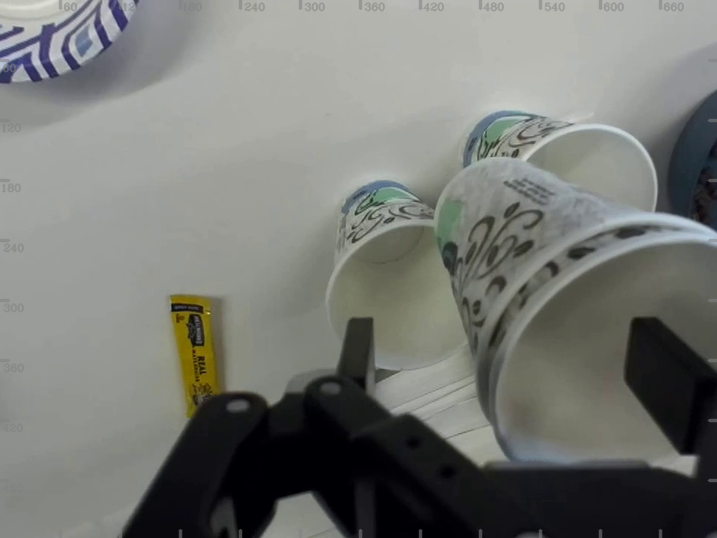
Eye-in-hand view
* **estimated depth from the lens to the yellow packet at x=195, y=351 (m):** 0.40
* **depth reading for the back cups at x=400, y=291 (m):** 0.37
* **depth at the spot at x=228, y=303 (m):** 0.39
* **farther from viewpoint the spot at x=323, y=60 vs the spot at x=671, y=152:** spot at x=671, y=152
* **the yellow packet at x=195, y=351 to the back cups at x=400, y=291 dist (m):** 0.15
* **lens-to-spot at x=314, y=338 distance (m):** 0.41
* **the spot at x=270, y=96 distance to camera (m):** 0.33
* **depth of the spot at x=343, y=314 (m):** 0.30
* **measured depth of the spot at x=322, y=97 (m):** 0.33
